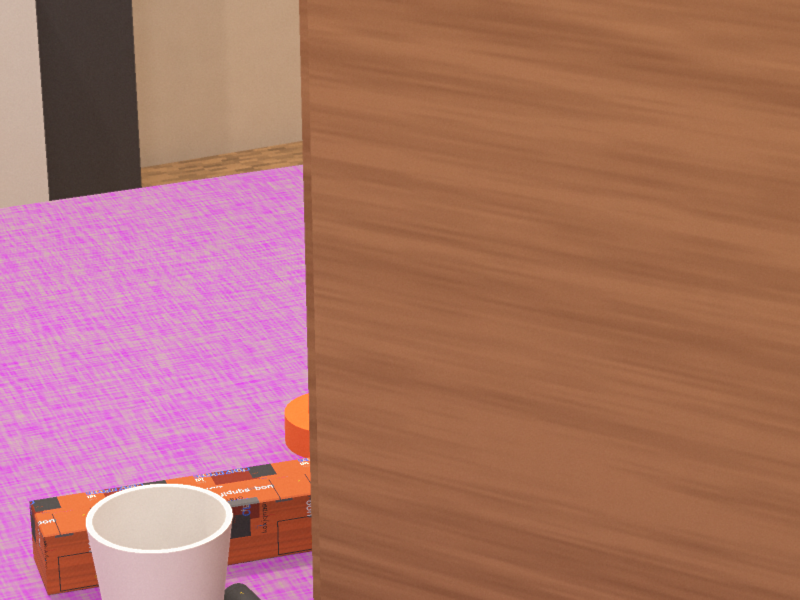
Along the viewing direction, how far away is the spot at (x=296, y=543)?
1.24 metres.
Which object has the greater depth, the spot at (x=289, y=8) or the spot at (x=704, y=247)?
The spot at (x=289, y=8).
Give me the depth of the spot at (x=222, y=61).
4.50 metres.
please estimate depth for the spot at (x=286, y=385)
1.45 metres.
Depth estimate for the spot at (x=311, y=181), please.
1.03 metres.
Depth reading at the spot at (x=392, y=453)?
1.06 metres.
